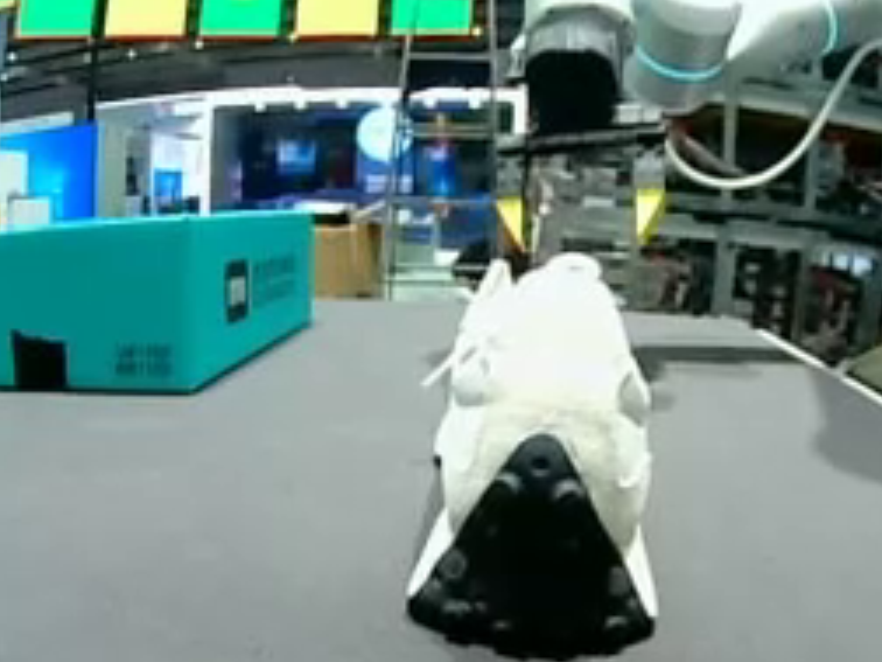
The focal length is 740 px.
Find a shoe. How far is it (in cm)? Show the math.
Position in the image: (533, 565)
Edges: (521, 283), (533, 654)
Size in the image = sqrt((533 - 521)**2 + (654 - 283)**2) = 371 px
Physical size ~ 12.8 cm
Depth = focal length * physical size / size in the image = 740 * 12.8 / 371 = 25.5 cm
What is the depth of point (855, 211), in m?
2.565
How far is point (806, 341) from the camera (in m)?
2.793
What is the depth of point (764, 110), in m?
2.457
